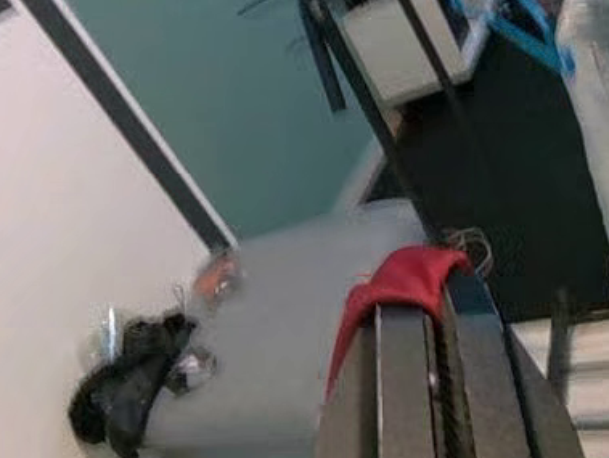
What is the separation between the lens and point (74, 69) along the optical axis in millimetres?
1317

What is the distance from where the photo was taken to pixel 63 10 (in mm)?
1328

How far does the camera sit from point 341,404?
0.08 metres

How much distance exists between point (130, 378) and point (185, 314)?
0.18m

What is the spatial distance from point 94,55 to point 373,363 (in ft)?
4.58

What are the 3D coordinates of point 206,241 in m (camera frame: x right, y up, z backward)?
(-0.214, -0.026, -1.469)

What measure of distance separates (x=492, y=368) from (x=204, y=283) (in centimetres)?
123.5

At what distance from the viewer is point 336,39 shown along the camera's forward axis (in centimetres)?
71.4

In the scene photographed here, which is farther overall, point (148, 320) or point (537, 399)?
point (148, 320)

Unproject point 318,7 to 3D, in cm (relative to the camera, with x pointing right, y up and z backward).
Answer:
(1.6, 24.3, -70.1)

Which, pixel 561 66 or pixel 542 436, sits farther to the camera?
pixel 561 66

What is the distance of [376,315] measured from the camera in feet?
0.28

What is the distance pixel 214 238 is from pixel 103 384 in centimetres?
45.1

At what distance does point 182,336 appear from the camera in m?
1.19

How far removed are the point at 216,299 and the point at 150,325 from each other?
0.12 metres

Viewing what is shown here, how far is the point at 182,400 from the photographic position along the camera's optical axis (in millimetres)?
1052

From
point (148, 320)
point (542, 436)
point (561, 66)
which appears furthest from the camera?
point (148, 320)

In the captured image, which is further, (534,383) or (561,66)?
(561,66)

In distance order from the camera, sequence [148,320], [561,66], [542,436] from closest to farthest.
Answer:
[542,436] → [561,66] → [148,320]

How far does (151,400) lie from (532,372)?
3.564ft

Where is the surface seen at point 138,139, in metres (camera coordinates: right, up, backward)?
(-0.345, 0.191, -1.397)

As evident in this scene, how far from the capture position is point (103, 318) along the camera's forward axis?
1.22m

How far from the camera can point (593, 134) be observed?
48.0 cm
